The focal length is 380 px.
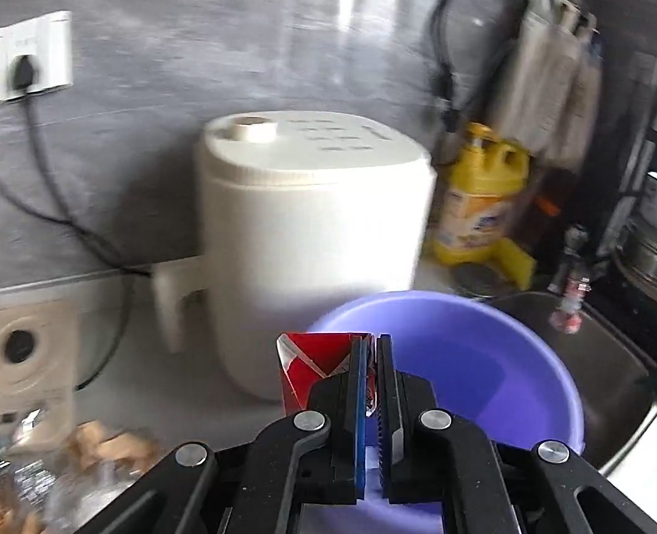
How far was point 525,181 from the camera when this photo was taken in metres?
0.618

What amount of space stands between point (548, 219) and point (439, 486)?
2.337 ft

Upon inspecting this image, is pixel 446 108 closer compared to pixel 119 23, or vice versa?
pixel 119 23

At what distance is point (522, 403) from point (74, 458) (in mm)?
394

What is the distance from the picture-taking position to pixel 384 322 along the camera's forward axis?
29.5 cm

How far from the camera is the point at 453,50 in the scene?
0.465 meters

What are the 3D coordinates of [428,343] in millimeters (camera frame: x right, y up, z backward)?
(84, -65, -311)

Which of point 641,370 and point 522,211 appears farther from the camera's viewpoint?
point 522,211

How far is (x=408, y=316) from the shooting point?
299mm

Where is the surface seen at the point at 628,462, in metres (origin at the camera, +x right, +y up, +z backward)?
(0.355, -0.247, -0.307)

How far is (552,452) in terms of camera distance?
0.062 metres

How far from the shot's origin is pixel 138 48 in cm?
32.9

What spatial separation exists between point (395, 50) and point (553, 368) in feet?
1.404

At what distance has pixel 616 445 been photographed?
353 millimetres

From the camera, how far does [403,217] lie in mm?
306

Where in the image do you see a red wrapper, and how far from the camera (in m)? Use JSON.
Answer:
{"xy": [306, 371], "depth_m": 0.143}

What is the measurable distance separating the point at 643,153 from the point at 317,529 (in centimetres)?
75.6

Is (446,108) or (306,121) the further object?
(446,108)

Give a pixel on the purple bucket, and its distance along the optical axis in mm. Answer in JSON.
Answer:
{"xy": [527, 349], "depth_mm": 260}
